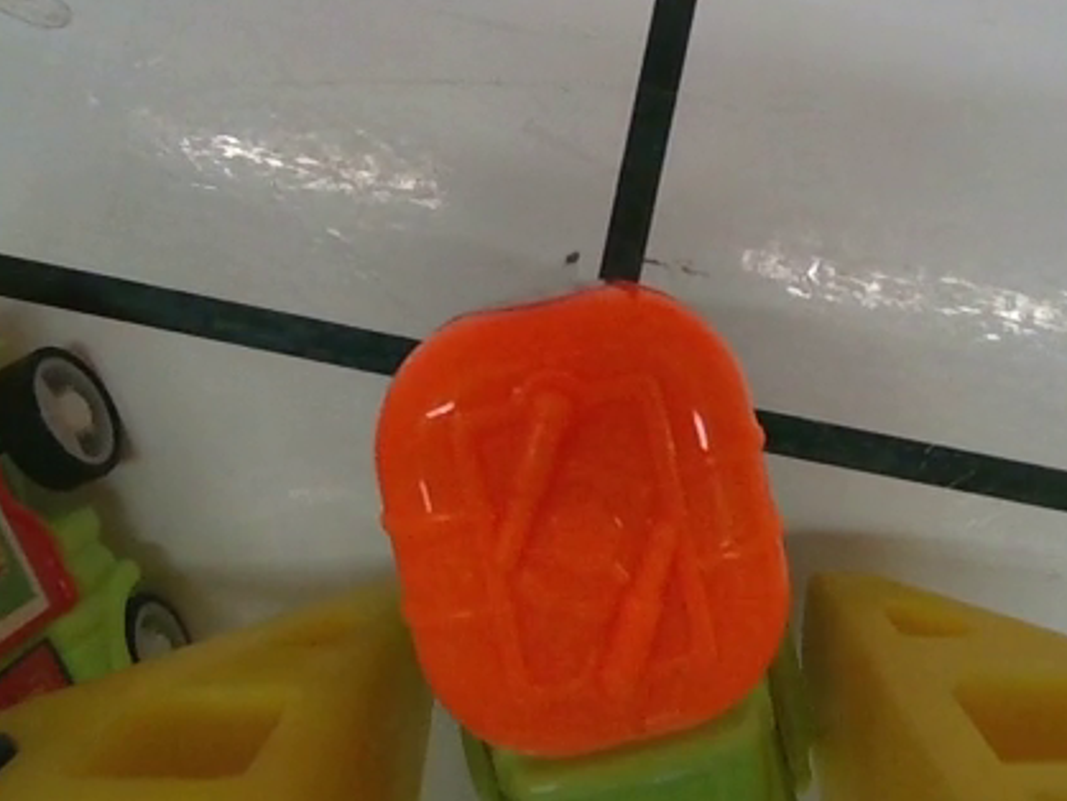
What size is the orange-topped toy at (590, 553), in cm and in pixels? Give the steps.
True span ≈ 3.1 cm
Opposite edges: (535, 304), (632, 743)
Span in pixels = √((632 - 535)² + (743 - 304)²) = 450 px
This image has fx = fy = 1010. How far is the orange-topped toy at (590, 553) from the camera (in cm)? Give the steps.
Depth = focal length · true span / span in pixels = 1010 · 3.1 / 450 = 7.0 cm
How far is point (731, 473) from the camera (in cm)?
6.9
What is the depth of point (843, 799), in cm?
8.2
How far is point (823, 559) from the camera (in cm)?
9.9
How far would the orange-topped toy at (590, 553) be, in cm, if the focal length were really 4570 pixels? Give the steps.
Depth = focal length · true span / span in pixels = 4570 · 3.1 / 450 = 31.5 cm
